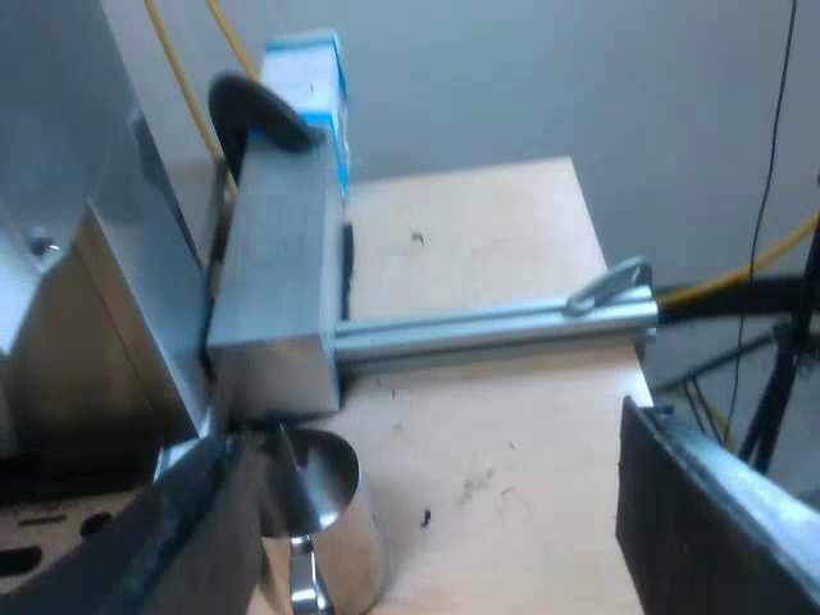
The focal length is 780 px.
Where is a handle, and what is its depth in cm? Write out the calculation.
Pixel: (309, 592)
Endpoints: (290, 583), (319, 573)
Size in pixels = sqrt((319 - 290)**2 + (583 - 573)**2) = 31 px
True size ~ 1.5 cm
Distance from the camera = focal length * true size / size in pixels = 780 * 1.5 / 31 = 37.7 cm
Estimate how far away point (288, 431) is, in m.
0.444
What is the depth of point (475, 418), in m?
0.559
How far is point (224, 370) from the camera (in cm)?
54.1
